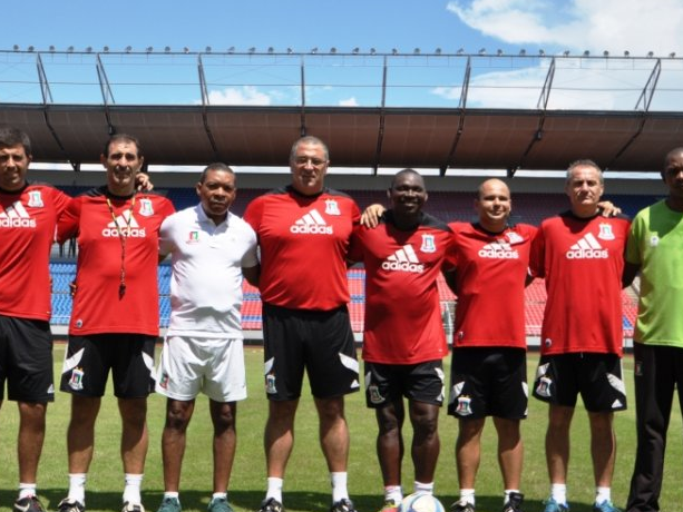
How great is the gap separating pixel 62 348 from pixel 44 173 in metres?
15.0

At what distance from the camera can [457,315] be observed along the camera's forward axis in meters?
6.13

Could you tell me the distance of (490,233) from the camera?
6.25 m

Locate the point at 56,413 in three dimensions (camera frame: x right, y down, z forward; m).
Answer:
(-3.86, 2.14, 11.46)

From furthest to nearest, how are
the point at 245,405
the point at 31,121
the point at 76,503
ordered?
1. the point at 31,121
2. the point at 245,405
3. the point at 76,503

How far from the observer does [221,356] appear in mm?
5765

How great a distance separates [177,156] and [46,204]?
111 ft

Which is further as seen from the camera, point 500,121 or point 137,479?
point 500,121

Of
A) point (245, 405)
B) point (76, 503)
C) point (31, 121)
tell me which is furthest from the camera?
point (31, 121)

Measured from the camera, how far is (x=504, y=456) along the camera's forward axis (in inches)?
237

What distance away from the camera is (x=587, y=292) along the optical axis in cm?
615

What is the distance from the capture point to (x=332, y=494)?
6137 millimetres

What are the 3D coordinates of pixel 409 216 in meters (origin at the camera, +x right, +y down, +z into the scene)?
(0.47, -0.28, 6.06)

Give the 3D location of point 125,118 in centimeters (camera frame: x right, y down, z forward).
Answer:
(-905, -577, 3565)

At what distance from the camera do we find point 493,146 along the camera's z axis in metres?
38.1

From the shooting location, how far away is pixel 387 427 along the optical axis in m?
5.88

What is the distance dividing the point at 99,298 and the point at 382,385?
6.59ft

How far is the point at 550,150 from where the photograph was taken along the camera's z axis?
38.4 metres

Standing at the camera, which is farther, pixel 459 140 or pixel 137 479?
pixel 459 140

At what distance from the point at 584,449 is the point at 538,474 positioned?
1.72 m

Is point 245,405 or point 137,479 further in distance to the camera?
point 245,405

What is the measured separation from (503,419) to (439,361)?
1.90 feet

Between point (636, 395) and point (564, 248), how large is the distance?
1.10 metres
